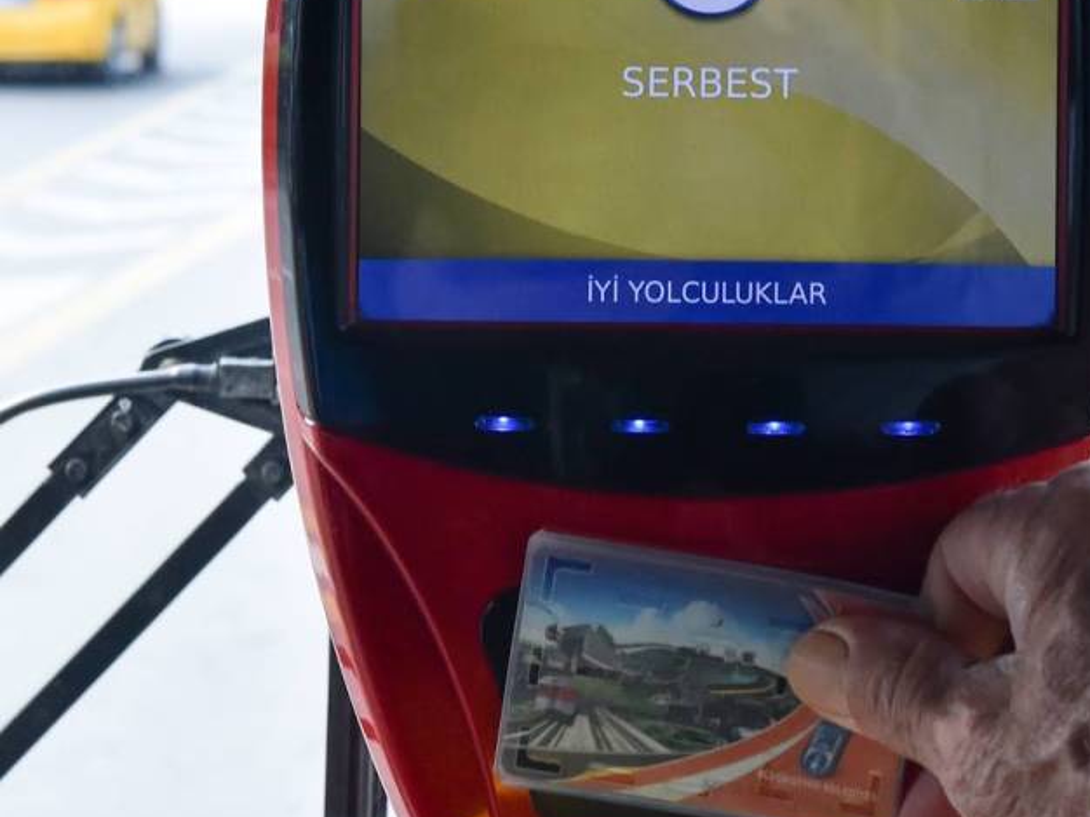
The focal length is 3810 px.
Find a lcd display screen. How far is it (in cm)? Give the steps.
Pixel: (706, 112)
Edges: (359, 107), (1057, 119)
Apparent size = √((1057 − 359)² + (119 − 107)²) = 698 px
Real size ≈ 15.3 cm
Depth = focal length × real size ÷ apparent size = 3810 × 15.3 ÷ 698 = 83.5 cm
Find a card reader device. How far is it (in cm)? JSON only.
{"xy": [683, 218], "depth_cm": 84.0}
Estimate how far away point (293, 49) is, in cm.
83.1
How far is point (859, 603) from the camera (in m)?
0.84
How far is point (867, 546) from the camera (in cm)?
85.0
